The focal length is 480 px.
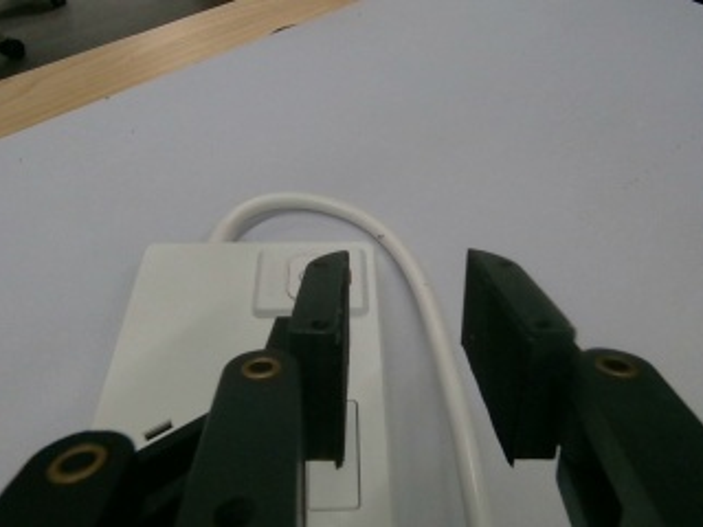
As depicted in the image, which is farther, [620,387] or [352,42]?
[352,42]

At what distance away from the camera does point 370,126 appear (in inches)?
10.23

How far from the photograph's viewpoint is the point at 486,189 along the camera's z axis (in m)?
0.232

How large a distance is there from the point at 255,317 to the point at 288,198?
74 mm

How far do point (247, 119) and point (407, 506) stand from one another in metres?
0.205

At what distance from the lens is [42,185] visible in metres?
0.227

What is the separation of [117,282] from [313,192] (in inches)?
3.69

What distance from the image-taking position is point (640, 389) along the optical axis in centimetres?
6.5

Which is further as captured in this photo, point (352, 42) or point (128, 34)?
point (128, 34)

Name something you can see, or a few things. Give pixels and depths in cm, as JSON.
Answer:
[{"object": "white plastic power strip", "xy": [194, 330], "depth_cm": 15.4}]

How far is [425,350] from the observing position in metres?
0.179

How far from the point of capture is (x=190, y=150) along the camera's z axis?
24.5 centimetres

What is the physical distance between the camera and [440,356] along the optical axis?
0.165 metres

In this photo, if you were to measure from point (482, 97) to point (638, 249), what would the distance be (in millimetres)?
125

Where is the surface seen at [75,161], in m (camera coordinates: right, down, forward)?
(-0.137, -0.051, 0.237)

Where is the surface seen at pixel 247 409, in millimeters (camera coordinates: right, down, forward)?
(-14, 20, 64)

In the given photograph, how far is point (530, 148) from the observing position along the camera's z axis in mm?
252

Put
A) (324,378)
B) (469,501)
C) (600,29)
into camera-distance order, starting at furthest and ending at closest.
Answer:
1. (600,29)
2. (469,501)
3. (324,378)
